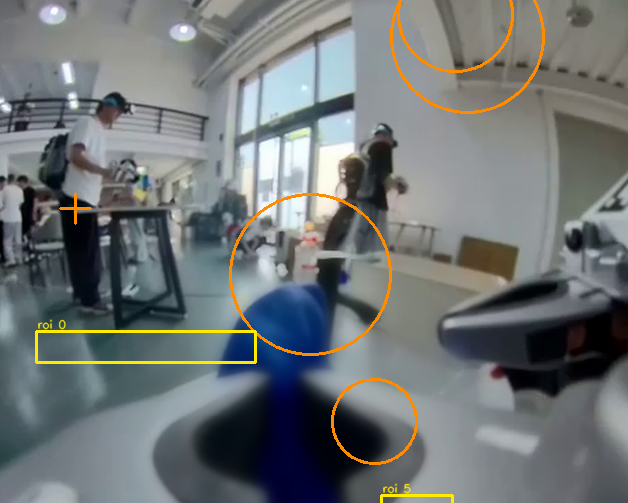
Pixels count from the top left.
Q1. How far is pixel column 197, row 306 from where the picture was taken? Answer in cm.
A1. 139 cm

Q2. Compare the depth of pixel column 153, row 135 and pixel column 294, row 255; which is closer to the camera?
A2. pixel column 294, row 255

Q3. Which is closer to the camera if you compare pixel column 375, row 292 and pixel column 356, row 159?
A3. pixel column 375, row 292

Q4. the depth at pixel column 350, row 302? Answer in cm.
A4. 29 cm

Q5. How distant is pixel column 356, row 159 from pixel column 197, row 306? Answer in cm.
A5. 180 cm

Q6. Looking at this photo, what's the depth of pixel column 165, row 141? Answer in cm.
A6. 417 cm

